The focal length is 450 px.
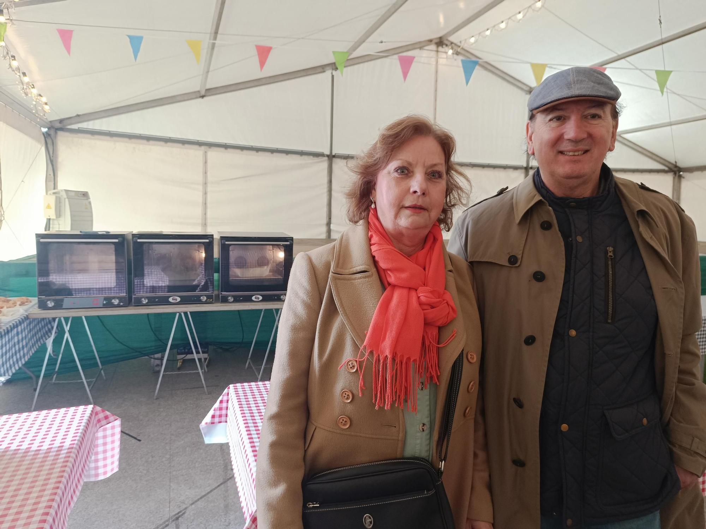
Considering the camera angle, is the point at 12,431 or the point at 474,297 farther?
the point at 12,431

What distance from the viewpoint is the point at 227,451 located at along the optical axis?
314cm

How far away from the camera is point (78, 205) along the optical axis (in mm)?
5508

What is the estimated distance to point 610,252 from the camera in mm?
1273

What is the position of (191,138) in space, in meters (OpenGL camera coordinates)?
(-2.96, 2.32, -8.17)

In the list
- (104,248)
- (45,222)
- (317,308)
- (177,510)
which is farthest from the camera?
(45,222)

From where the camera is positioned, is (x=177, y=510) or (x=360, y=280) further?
(x=177, y=510)

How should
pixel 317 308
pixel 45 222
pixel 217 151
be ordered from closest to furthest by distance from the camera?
pixel 317 308, pixel 45 222, pixel 217 151

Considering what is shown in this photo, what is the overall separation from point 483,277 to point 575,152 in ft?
1.46

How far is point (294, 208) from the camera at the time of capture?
9305 millimetres

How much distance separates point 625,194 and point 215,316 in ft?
14.1

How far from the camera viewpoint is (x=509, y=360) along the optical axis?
50.5 inches

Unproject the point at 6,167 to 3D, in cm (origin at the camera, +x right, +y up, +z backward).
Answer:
(-404, 114, -520)

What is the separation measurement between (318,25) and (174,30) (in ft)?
6.71

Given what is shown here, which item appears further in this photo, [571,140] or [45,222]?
[45,222]

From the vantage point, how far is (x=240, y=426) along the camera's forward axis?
5.74 feet

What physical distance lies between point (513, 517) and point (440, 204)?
0.91m

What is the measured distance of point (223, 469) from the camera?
2908mm

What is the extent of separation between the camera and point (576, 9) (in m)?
6.59

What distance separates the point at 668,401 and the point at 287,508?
3.64 feet

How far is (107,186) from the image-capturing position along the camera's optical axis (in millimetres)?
7684

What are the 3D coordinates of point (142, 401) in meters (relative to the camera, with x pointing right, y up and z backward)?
(-1.85, -1.20, -3.91)

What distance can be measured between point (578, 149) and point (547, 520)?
1068 mm
